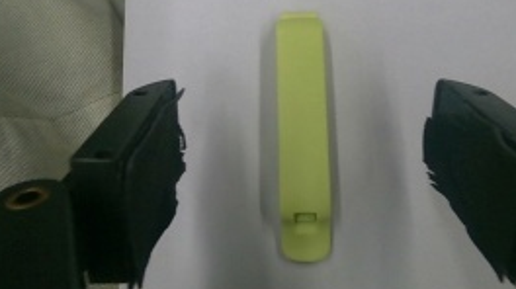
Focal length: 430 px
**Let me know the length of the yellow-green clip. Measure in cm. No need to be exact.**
7

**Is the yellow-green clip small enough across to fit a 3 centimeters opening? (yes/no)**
yes

